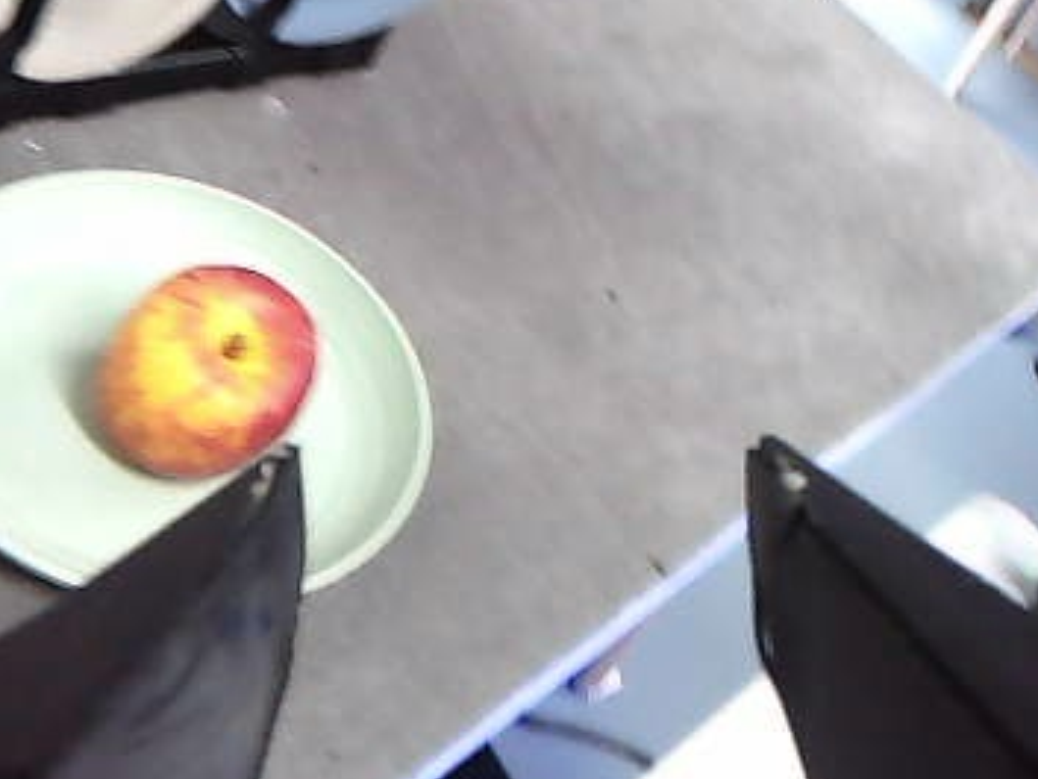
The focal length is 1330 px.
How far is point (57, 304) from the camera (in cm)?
50.9
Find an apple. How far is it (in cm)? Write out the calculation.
Location: (207, 368)
Edges: (156, 472), (256, 272)
Apparent span = √((256 - 156)² + (472 - 272)²) = 224 px
True span ≈ 7.6 cm
Depth = focal length × true span / apparent span = 1330 × 7.6 / 224 = 45.1 cm
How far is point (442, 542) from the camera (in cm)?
52.2
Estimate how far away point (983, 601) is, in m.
0.097
